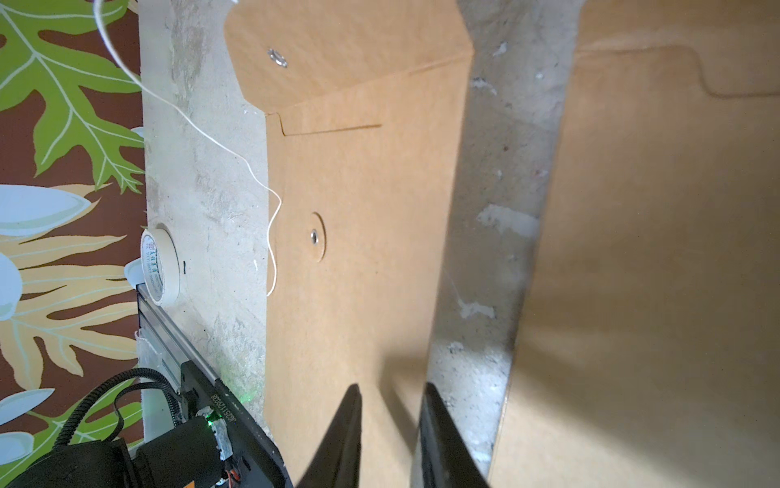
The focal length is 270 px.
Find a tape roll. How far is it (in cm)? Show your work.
Pixel: (158, 251)
Endpoints: (155, 229), (165, 305)
Apparent size = √((165 - 155)² + (305 - 229)²) = 77 px
Physical size ≈ 9.3 cm
Depth = focal length · physical size / apparent size = 270 · 9.3 / 77 = 32.6 cm
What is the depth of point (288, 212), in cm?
18.8
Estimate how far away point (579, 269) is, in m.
0.097
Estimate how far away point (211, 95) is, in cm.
24.8
